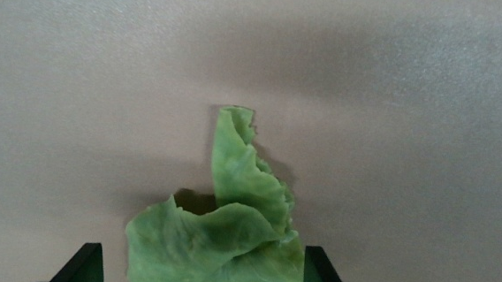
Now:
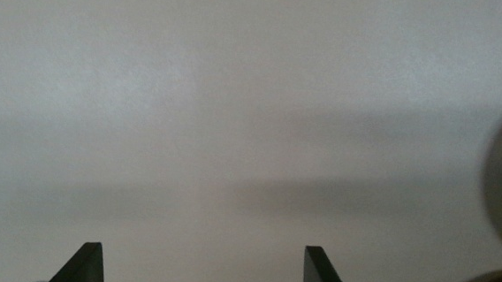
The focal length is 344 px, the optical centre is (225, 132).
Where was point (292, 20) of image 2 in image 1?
out of view
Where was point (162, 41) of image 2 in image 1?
[291, 26]
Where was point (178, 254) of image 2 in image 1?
out of view
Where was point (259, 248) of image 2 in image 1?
out of view
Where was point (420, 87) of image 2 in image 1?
out of view
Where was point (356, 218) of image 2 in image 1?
out of view
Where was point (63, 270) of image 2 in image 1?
on the gripper
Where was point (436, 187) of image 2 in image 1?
out of view
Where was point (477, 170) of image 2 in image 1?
out of view
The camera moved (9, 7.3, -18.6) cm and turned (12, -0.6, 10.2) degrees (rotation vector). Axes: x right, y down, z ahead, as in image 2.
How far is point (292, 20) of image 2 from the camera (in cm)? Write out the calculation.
Same point in image 1: out of view, so can't triangulate
Depth by eye ~ 34.2 cm
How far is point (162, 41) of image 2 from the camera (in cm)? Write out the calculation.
Same point in image 1: (291, 26)
Lens distortion: small
Without the rotation = (291, 26) rotated by (-12, 0.6, -10.2) degrees = (279, 91)
Parallax in x = 279 - 162 = 117 px
Pixels from centre = 279 - 225 = 54 px
Depth = (focal length * move right - pixels from centre * move ahead) / parallax = (344 * 9 - 54 * (-18.6)) / 117 = (3096 - (-1004.4)) / 117 = 4100.4 / 117 = 35.0 cm
